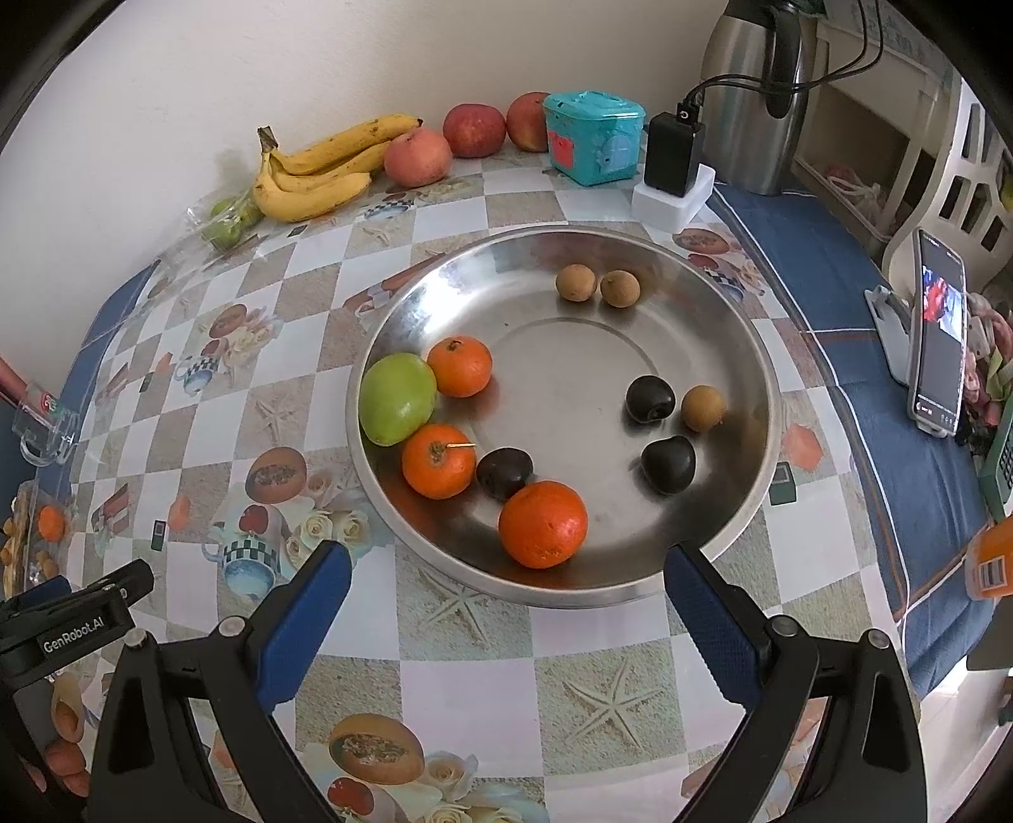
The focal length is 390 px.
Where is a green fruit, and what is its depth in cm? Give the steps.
Pixel: (397, 399)
Edges: (358, 399), (436, 399)
Size in pixels = 436 - 358 = 78 px
Real size: about 3.9 cm
Distance from the camera = focal length * real size / size in pixels = 390 * 3.9 / 78 = 19.5 cm
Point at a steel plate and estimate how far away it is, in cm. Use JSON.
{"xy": [728, 330], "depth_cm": 19.8}
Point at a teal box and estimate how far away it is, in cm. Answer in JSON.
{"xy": [592, 137], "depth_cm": 26.3}
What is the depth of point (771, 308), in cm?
23.1
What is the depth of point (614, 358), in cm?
22.6
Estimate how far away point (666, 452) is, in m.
0.18
